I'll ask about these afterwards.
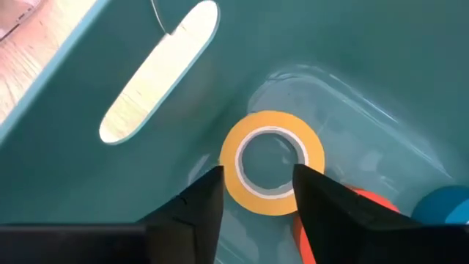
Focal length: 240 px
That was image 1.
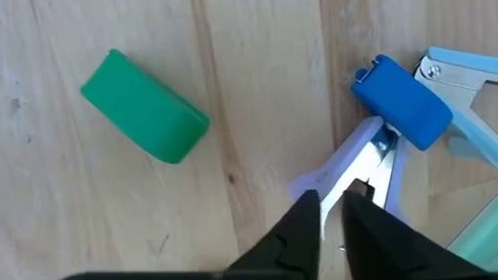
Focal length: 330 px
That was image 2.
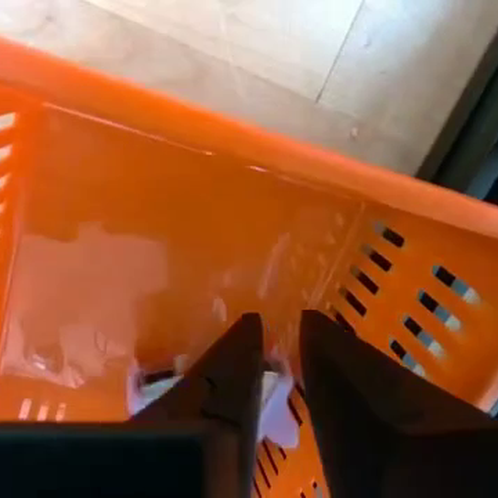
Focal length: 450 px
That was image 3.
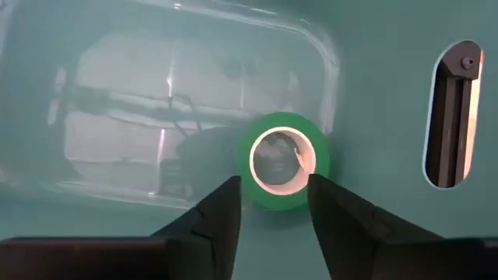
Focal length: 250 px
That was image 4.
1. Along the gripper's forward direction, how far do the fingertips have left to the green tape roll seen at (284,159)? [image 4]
0.071 m
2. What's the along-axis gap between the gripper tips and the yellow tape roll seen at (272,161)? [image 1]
0.044 m
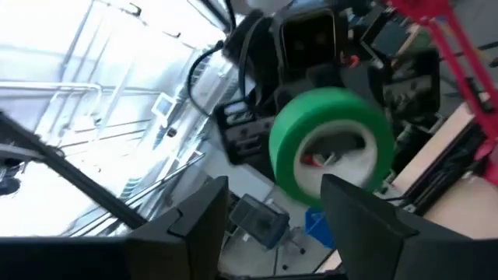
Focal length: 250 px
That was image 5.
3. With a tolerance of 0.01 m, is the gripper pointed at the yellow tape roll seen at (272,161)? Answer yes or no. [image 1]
no
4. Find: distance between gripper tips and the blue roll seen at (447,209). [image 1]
0.121 m
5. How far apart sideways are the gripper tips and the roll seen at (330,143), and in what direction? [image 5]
right 0.032 m
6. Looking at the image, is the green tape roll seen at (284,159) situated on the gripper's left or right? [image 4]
right
